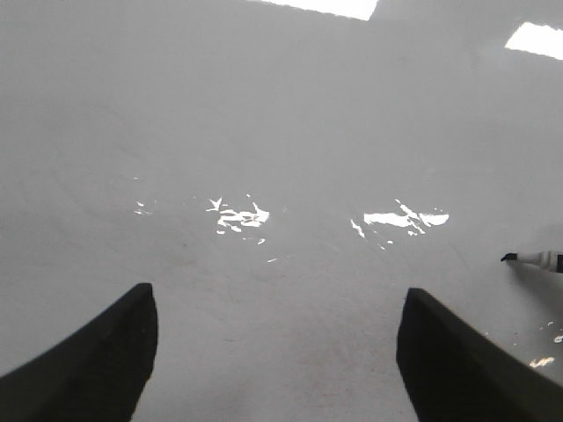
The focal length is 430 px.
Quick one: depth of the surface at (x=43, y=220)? ~195mm
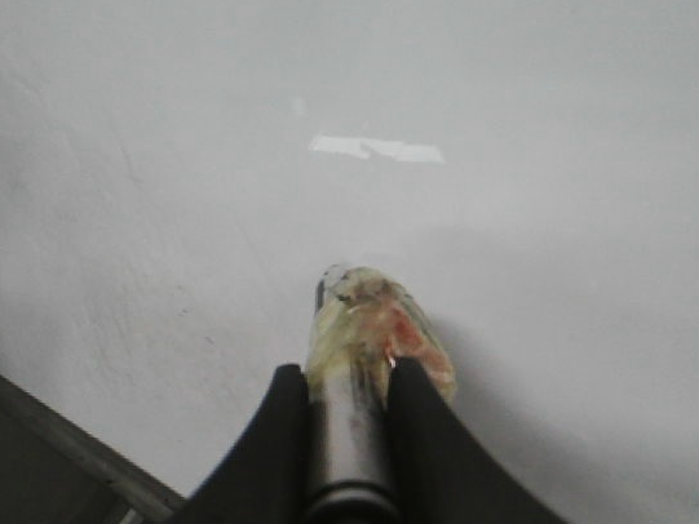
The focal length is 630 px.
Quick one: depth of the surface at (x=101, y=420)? ~326mm
